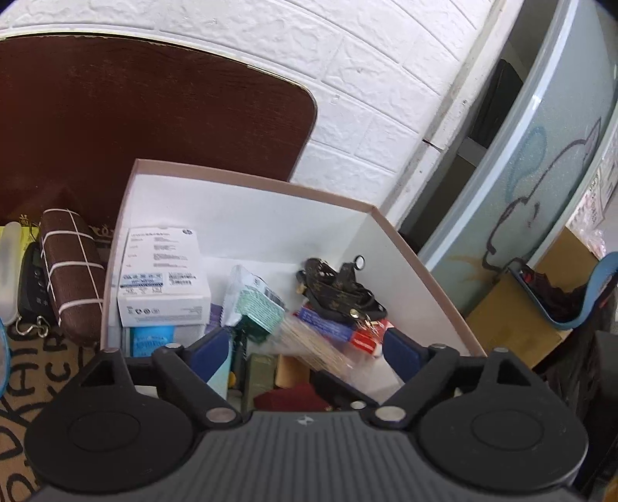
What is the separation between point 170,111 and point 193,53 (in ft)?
0.19

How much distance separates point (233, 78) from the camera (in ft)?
0.72

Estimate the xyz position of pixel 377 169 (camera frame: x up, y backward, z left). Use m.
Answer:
(0.140, -0.412, -0.112)

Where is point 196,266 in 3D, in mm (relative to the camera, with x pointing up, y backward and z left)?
(-4, -238, 94)

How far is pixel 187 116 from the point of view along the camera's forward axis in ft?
0.75

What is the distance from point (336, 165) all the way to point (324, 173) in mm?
21

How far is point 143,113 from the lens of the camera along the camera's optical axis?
0.21 meters

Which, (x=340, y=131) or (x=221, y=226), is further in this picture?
(x=340, y=131)

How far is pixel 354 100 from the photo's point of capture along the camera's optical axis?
0.32 m

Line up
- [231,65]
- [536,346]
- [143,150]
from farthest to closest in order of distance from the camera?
[536,346] > [143,150] > [231,65]

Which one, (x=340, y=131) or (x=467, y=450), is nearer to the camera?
(x=467, y=450)

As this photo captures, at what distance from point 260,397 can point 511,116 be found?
61.0cm

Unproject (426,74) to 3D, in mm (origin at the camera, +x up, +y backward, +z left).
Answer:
(267, -319, -175)

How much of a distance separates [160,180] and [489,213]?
0.67m

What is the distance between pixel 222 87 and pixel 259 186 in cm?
11.2

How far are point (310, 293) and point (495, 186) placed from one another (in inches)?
19.70

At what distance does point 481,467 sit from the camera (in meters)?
0.04

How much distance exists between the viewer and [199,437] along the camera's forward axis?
0.05m

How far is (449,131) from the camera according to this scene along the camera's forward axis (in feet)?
1.24

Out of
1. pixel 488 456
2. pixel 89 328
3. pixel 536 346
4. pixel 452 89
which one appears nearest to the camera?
pixel 488 456

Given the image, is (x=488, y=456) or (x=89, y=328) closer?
(x=488, y=456)

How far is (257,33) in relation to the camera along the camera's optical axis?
0.748ft

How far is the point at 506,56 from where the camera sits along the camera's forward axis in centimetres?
118.0
